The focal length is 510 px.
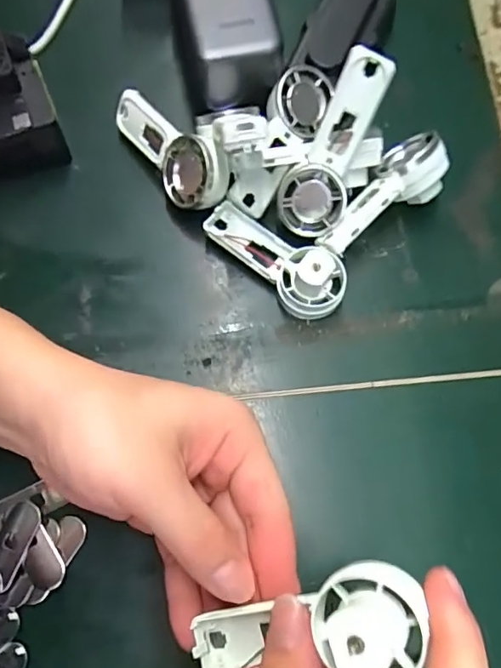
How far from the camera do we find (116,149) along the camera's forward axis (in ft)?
1.21

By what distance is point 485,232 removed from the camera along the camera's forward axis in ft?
1.15

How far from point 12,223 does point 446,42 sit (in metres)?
0.32

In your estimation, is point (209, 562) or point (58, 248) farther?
point (58, 248)

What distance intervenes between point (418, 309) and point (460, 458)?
9.5 centimetres

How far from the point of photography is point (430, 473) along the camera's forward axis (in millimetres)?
287

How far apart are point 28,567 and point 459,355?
0.908 ft

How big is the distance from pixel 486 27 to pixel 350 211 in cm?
19.9

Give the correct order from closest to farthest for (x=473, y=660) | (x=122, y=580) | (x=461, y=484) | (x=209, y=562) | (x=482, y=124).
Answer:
(x=473, y=660) → (x=209, y=562) → (x=122, y=580) → (x=461, y=484) → (x=482, y=124)

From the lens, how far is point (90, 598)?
250mm

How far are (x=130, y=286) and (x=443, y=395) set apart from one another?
0.663 feet

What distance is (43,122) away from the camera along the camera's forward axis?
34.3 cm

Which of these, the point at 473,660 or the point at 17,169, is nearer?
the point at 473,660

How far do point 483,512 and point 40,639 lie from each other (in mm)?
254

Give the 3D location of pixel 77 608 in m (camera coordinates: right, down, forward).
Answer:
(-0.093, 0.149, 0.248)

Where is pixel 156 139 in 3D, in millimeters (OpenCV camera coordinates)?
(-59, -114, 349)

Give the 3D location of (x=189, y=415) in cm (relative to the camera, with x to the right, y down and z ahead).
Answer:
(-2.5, 3.5, 20.1)

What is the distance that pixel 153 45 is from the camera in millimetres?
417

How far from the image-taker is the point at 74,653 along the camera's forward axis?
23.9cm

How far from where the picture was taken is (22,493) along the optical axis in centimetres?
26.8

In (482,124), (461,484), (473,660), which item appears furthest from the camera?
(482,124)

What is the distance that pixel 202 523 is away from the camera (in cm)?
17.9
